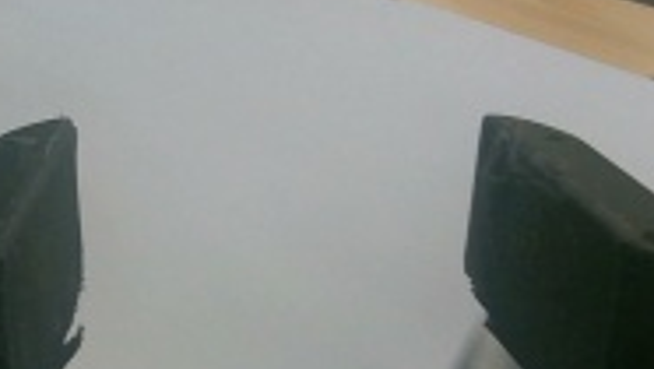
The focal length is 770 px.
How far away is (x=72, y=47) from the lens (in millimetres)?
374

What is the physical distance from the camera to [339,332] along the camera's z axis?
0.266 metres

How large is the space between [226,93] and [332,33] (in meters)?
0.072

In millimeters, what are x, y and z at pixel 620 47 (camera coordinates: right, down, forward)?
(156, -74, 436)

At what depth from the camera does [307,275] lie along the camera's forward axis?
283mm

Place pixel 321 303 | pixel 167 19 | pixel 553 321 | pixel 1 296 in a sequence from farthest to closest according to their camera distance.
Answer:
1. pixel 167 19
2. pixel 321 303
3. pixel 553 321
4. pixel 1 296

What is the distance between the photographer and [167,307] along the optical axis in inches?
10.53

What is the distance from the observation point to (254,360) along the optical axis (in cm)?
25.6

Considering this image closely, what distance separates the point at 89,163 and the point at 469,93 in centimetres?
17.7

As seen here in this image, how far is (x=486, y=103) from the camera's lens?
363 mm

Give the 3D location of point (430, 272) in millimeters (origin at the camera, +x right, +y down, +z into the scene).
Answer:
(37, 32, 289)

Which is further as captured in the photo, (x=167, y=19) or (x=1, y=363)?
(x=167, y=19)

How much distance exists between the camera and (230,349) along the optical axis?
0.258 meters

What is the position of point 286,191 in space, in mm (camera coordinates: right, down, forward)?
(-17, 3, 313)

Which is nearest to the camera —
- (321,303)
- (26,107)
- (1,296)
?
(1,296)

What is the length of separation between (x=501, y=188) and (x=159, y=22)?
0.325 metres

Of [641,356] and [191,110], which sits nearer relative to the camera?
[641,356]

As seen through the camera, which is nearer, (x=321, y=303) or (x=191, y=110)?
(x=321, y=303)

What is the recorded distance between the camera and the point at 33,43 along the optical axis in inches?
14.70

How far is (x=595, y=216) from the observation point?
8.3 cm

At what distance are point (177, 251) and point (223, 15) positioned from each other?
0.536 ft

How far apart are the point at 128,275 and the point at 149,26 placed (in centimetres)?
16.5
